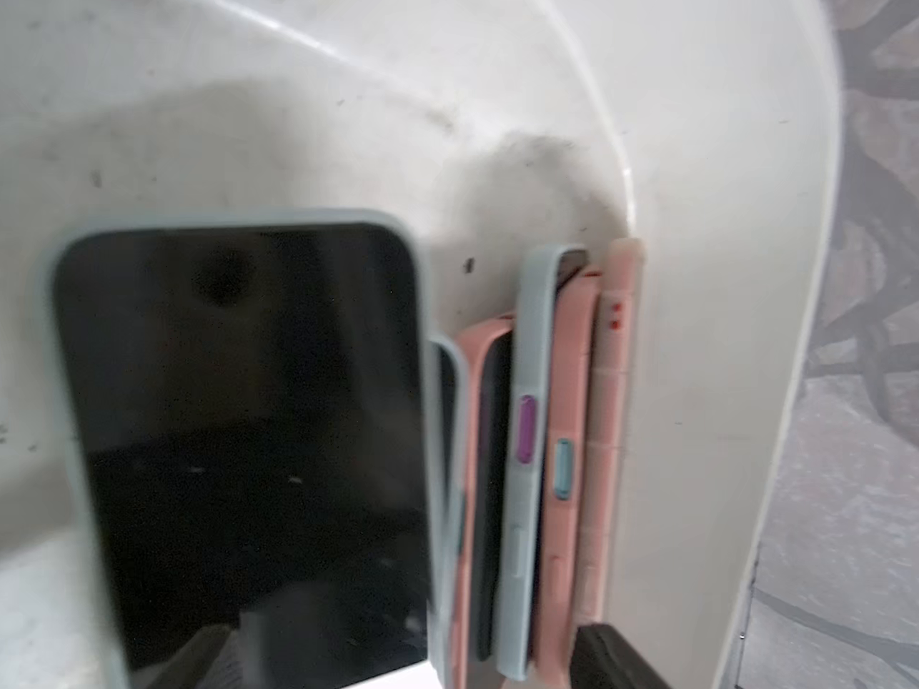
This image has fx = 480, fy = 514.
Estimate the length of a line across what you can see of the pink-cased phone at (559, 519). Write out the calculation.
True size ≈ 14.3 cm
Edges: (547, 682), (579, 275)
Size in the image = √((579 − 547)² + (682 − 275)²) = 408 px
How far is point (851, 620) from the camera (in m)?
0.591
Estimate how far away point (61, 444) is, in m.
0.097
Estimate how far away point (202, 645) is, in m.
0.087
